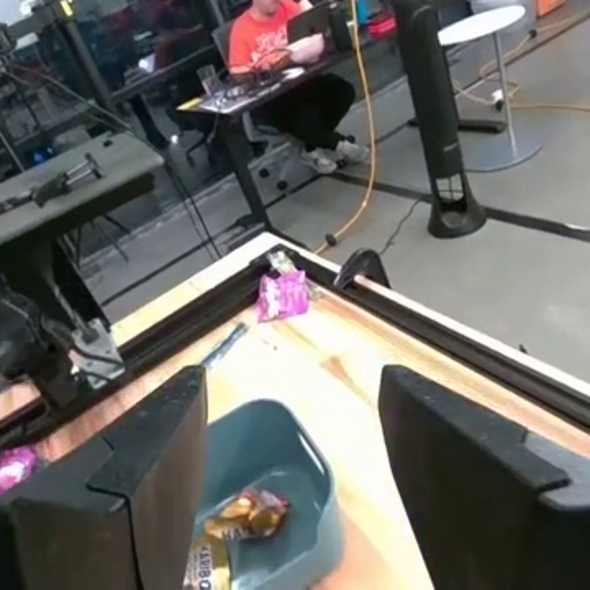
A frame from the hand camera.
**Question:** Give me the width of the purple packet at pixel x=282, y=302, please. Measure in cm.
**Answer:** 6.7 centimeters

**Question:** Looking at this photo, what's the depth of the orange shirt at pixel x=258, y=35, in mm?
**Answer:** 2939 millimeters

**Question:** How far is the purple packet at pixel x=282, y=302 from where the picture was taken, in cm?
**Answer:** 73.0 centimeters

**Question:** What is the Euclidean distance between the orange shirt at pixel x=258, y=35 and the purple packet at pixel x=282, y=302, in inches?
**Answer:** 104.2 inches

